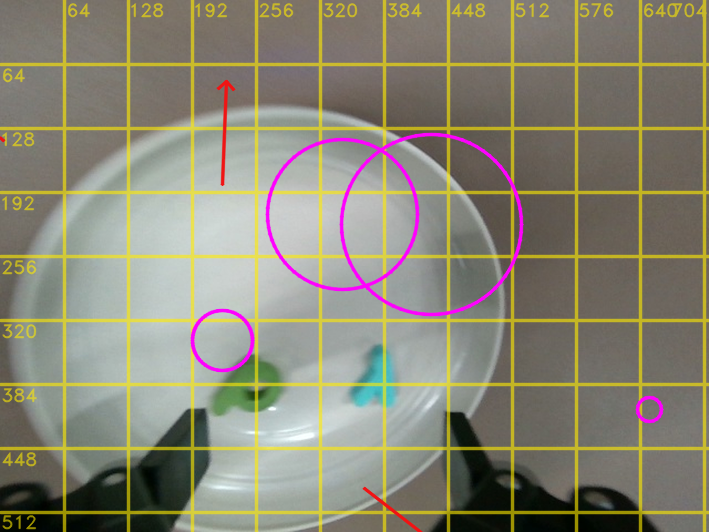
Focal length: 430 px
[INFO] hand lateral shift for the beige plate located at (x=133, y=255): left by 7.9 centimeters
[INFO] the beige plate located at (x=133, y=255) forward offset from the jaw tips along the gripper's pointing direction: 1.5 centimeters
